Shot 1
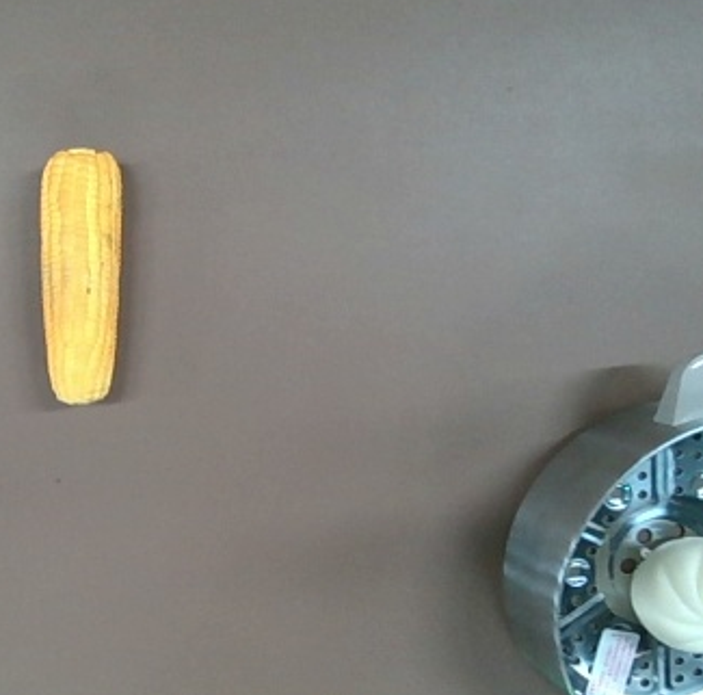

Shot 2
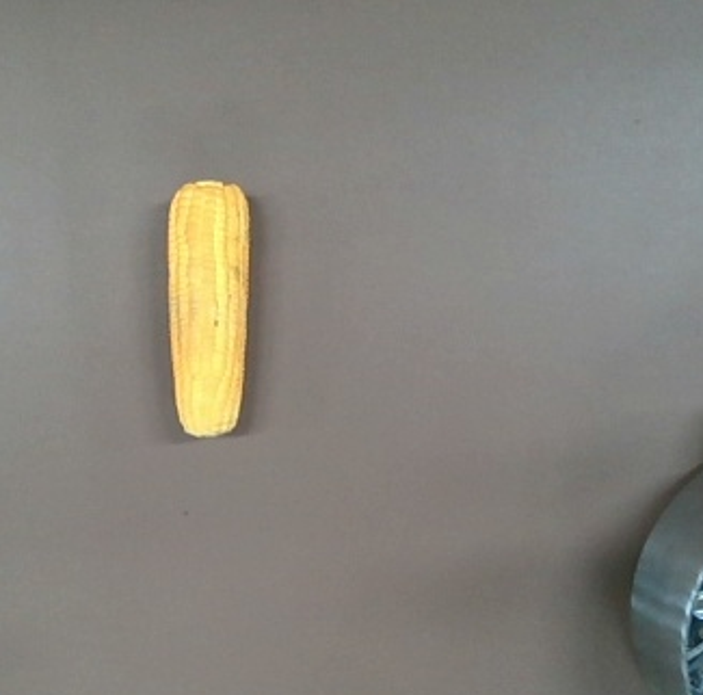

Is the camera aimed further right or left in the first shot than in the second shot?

Right.

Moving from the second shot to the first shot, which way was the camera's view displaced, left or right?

Right.

